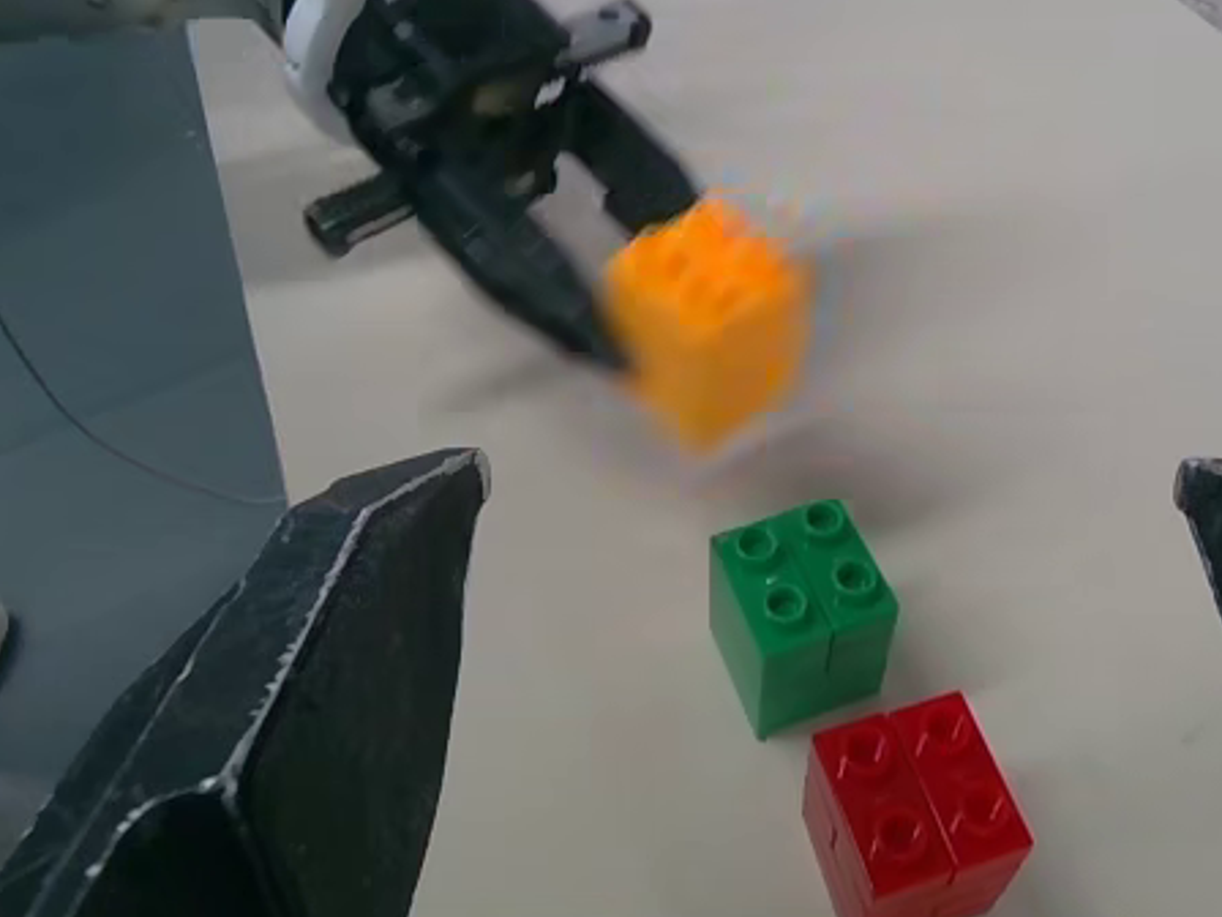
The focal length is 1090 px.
- Confirm or deny: the orange-yellow cube near 705,320 is wider than 3 cm. Write 1 for yes and 0 for no.
- 1
- What's the distance from my viewpoint to the orange-yellow cube near 705,320?
- 22 cm
- How far is the orange-yellow cube near 705,320 to the green cube near 806,609?
- 6 cm
- the depth at the green cube near 806,609?
- 22 cm
